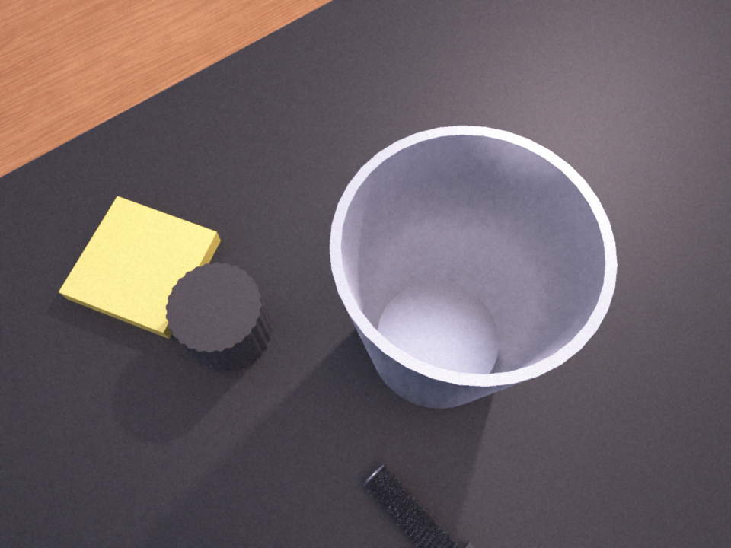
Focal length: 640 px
Quick one: is the cup under 50 millimetres wide? Yes or no?
no
Can you estimate how wide the cap actually is, in millimetres? Spell it out.
forty-three millimetres
From this vantage point, how far off is the cup, in millimetres? Spell it out.
two hundred forty-four millimetres
Now find how far the tile @ <138, 264> is from the cap @ <219, 317>. (Unit: millimetres) Spell it out.
fifty-four millimetres
